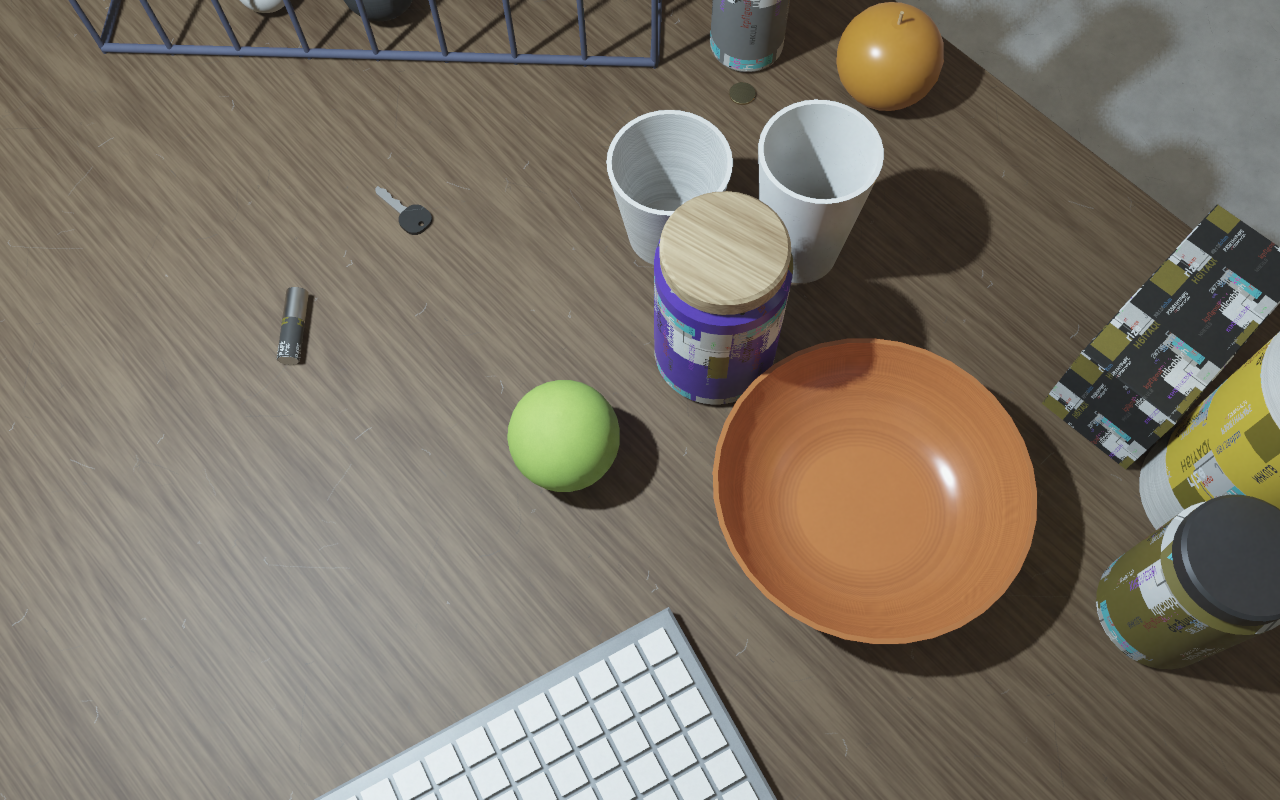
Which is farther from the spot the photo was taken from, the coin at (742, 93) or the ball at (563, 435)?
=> coin
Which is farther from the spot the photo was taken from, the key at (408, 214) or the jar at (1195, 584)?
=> key
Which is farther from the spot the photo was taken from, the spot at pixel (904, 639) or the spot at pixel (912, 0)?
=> spot at pixel (912, 0)
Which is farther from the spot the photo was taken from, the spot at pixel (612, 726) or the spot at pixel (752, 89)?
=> spot at pixel (752, 89)
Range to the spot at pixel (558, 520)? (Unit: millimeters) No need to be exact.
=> 703
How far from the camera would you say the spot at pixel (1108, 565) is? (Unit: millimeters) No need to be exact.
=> 688
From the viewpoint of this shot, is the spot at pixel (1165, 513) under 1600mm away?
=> Yes.
